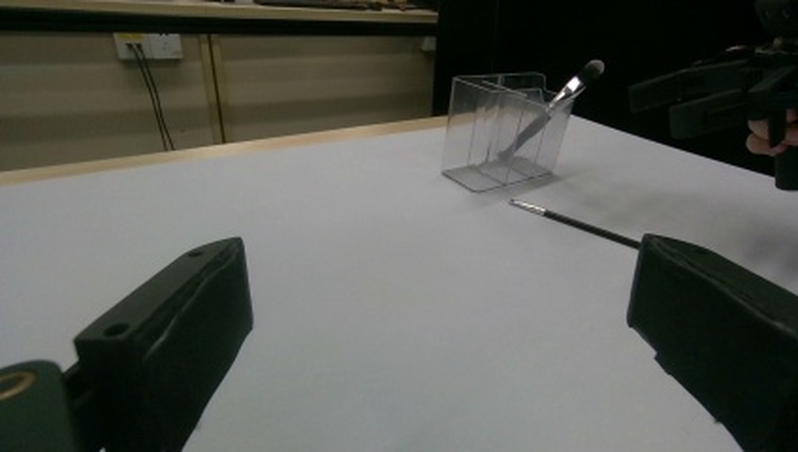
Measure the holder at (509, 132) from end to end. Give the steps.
True size ~ 12.2 cm
Edges: (501, 185), (514, 74)
Apparent size = sqrt((514 - 501)**2 + (185 - 74)**2) = 112 px
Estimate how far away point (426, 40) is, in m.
1.801
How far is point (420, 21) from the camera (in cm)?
132.5
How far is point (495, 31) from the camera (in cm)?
120.2
